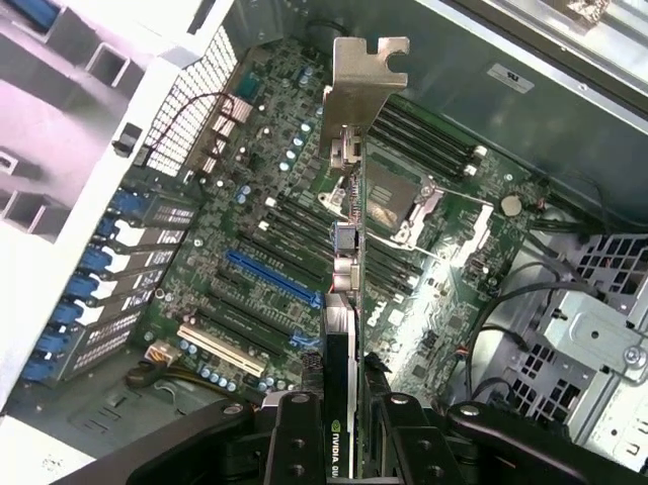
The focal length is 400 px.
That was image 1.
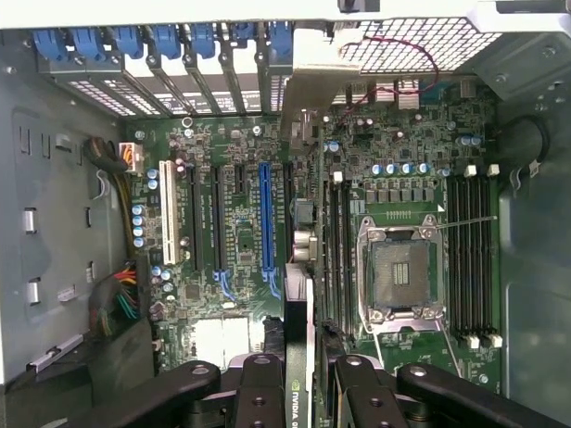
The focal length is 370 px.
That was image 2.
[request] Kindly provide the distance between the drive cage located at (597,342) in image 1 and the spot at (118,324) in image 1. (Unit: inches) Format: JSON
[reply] {"value_in": 14.8}
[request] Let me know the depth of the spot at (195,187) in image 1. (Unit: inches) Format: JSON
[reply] {"value_in": 14.2}
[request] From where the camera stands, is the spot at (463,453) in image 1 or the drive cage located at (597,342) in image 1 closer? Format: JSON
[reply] {"value": "spot at (463,453) in image 1"}
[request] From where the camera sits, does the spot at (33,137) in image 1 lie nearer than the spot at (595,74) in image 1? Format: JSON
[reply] {"value": false}
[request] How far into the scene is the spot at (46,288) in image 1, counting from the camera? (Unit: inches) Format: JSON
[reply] {"value_in": 8.7}
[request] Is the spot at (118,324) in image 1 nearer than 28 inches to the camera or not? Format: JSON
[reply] {"value": true}
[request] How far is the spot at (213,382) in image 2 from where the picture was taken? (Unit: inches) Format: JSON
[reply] {"value_in": 3.7}
